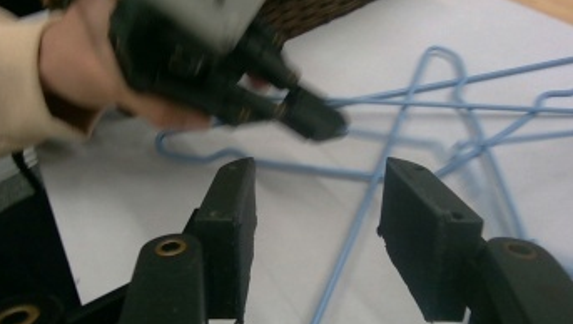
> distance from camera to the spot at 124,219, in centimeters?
approx. 26.5 cm
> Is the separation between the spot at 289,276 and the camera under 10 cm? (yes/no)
no
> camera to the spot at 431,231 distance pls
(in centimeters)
approx. 7.5 cm
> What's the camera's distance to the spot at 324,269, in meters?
approx. 0.229 m
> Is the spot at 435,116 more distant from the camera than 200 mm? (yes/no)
yes
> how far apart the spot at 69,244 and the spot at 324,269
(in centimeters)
approx. 18.1 cm
